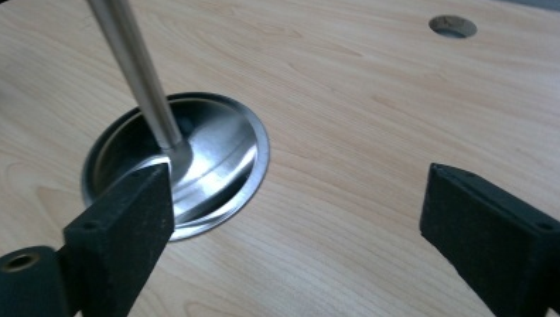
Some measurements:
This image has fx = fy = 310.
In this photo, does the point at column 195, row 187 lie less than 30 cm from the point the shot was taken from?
yes
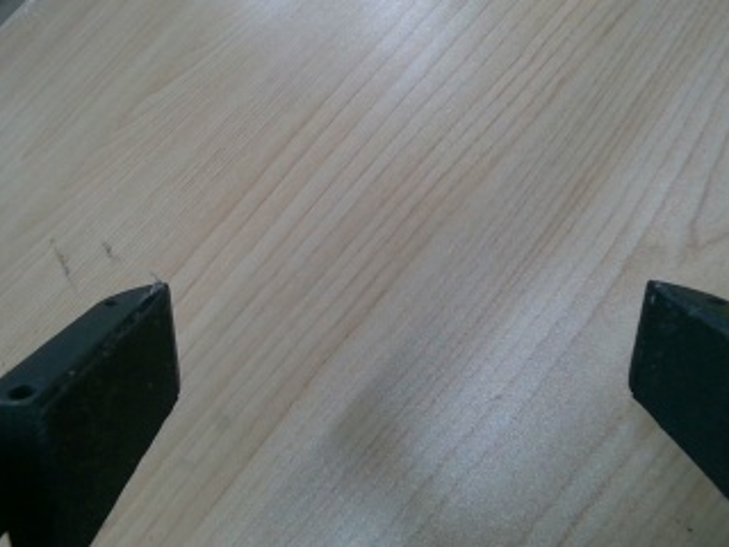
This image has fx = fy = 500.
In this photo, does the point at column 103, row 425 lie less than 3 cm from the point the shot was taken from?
no
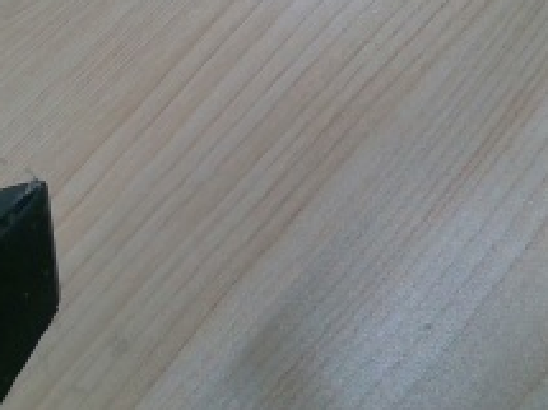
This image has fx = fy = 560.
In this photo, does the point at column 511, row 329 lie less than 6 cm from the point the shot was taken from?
no
